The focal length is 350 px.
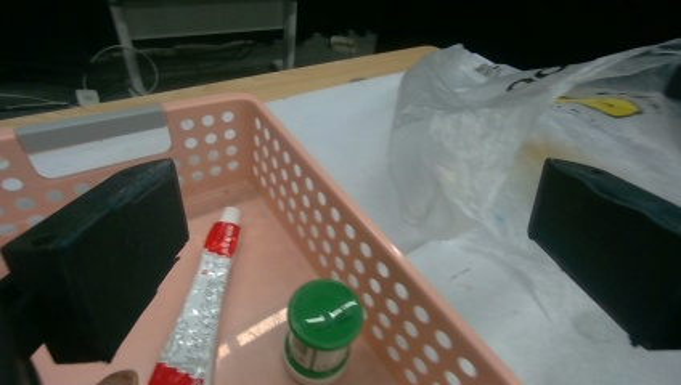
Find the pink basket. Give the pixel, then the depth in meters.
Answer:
(338, 217), 0.210 meters

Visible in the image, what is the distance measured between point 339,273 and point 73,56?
169.4 centimetres

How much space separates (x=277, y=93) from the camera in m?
0.449

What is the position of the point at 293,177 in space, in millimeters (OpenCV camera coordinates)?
(-33, -11, 244)

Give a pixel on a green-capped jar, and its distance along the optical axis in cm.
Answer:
[322, 332], 17.2 cm

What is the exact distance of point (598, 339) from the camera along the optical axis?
256 millimetres

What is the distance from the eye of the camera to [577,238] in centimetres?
7.2

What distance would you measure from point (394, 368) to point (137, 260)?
0.182 metres

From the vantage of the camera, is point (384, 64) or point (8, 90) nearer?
point (384, 64)

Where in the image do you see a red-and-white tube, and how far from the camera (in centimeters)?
(199, 310), 20.9 centimeters

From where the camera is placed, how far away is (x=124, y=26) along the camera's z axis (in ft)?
4.384

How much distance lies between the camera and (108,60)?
1439 mm

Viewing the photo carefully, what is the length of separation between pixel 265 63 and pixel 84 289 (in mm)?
2010

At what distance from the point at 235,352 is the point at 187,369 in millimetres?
30

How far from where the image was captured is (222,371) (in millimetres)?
202

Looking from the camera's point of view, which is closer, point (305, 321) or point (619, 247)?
point (619, 247)

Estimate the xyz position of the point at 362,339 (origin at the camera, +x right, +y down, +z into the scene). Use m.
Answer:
(0.014, 0.095, 0.225)

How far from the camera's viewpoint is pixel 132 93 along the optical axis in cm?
146.3

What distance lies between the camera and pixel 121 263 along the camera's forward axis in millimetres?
61

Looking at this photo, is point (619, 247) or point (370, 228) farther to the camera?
point (370, 228)
